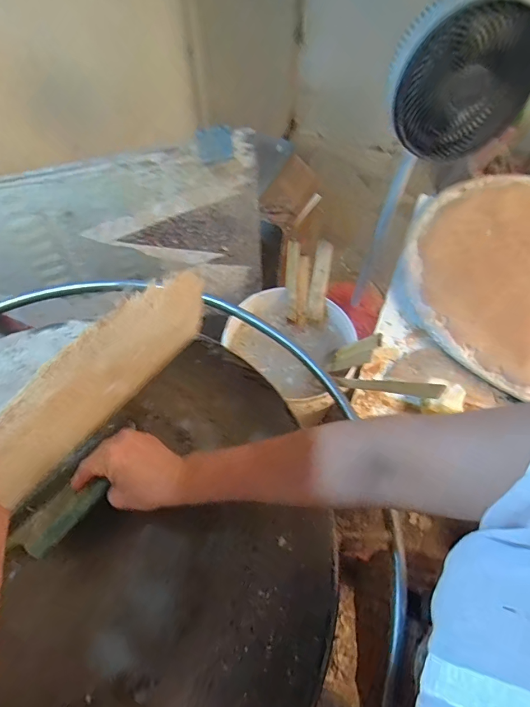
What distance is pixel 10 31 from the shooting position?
28.07 inches

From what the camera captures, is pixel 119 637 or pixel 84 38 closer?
pixel 119 637

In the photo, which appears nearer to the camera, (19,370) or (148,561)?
(148,561)

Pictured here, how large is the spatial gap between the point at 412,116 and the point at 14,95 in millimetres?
793

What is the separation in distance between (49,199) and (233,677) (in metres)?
0.769

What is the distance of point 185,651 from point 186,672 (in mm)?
18

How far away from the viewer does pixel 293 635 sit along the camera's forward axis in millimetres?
426

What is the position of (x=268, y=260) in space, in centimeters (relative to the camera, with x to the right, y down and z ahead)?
(1.0, -29.4, 121.8)

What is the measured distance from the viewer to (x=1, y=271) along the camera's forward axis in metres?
0.737

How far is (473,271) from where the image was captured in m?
0.890

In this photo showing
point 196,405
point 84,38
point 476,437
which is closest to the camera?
point 476,437

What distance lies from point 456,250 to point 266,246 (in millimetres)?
532

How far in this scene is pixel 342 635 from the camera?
1.123m

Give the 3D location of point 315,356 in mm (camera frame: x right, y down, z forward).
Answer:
(113, 6, 871)

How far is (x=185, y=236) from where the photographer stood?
86.2cm

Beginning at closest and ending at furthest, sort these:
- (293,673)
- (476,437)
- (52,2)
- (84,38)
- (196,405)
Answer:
1. (476,437)
2. (293,673)
3. (196,405)
4. (52,2)
5. (84,38)

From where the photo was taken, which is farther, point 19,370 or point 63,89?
point 63,89

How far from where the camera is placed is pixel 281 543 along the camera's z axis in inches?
18.49

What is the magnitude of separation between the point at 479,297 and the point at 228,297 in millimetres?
600

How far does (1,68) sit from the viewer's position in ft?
2.340

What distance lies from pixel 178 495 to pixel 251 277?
0.709 metres

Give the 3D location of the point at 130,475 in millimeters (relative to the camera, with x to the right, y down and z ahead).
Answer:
(-139, 125, 397)

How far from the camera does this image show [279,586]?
0.447 m
